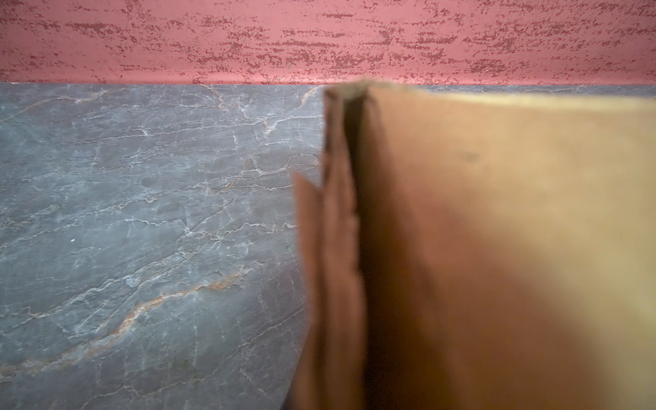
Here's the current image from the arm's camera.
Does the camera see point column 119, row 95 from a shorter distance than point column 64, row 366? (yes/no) No.
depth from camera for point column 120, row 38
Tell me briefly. From where the picture was taken, point column 120, row 38 is about 29.6 cm away.
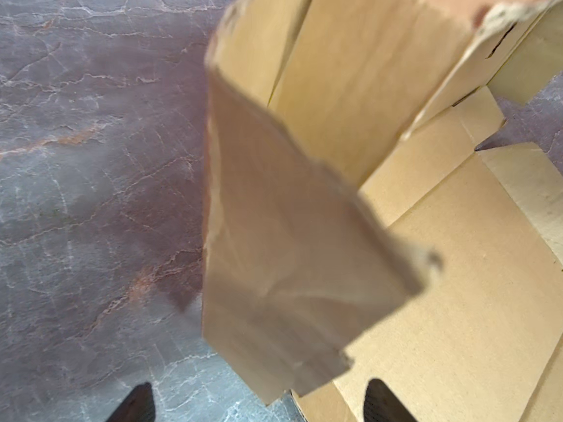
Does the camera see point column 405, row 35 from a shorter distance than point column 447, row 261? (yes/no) Yes.
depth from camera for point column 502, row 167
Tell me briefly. From where the picture was taken, point column 502, row 167 is about 35.5 cm away.
